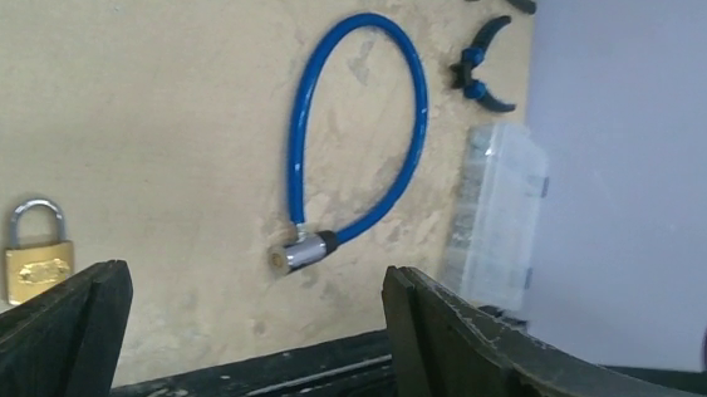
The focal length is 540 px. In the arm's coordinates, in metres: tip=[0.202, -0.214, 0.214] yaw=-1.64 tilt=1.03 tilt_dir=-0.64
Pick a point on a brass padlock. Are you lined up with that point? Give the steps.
Brass padlock: pixel (38, 264)
Where the gripper would land if lowered straight down: (20, 219)
Error right in the picture ≈ 0.007 m
Error up in the picture ≈ -0.025 m
Picture right, in the arm's axes = (cos(yaw), sin(yaw)) = (cos(-1.64), sin(-1.64)) = (-0.069, -0.998)
Picture up, in the arm's axes = (-sin(yaw), cos(yaw)) = (0.998, -0.069)
Move = error right × picture right + error up × picture up = 0.007 × (-0.069, -0.998) + (-0.025) × (0.998, -0.069) = (-0.025, -0.005) m
New position = tip + move = (0.202, -0.214) + (-0.025, -0.005) = (0.177, -0.219) m
Distance to move = √((-0.025)² + (-0.005)²) = 0.025 m
Lined up (within 0.02 m)? 0.025 ≥ 0.02, so no
